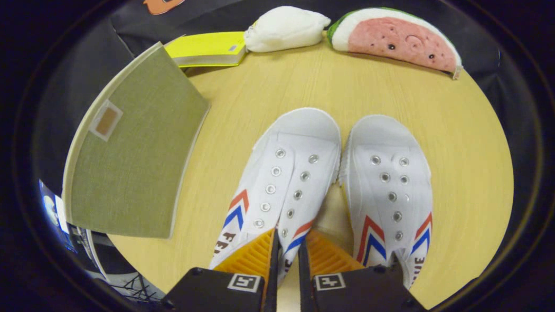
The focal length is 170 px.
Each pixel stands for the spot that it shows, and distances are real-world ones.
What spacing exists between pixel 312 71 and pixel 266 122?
14.5 centimetres

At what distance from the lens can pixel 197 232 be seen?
16.7 centimetres

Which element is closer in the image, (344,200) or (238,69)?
(344,200)

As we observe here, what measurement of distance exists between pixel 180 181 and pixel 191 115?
0.366 feet

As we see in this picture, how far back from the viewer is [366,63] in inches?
9.43

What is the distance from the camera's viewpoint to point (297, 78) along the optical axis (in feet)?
0.838

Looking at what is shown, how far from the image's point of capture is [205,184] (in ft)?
0.637

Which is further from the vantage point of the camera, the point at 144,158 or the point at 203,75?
the point at 203,75

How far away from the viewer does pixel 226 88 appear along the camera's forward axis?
0.922 ft

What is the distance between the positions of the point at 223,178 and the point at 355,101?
0.207 m

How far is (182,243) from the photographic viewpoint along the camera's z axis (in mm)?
166

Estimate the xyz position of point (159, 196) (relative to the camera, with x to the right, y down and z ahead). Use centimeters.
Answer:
(-15.5, 5.8, 17.6)

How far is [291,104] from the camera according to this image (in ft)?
0.750

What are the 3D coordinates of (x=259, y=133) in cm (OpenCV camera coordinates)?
(-2.3, -3.3, 21.5)

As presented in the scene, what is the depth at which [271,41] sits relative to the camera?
262 millimetres

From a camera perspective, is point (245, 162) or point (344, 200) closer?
point (344, 200)

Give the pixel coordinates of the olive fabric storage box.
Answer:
(131,151)

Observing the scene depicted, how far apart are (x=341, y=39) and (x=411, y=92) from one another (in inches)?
6.67

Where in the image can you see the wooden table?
(453,140)
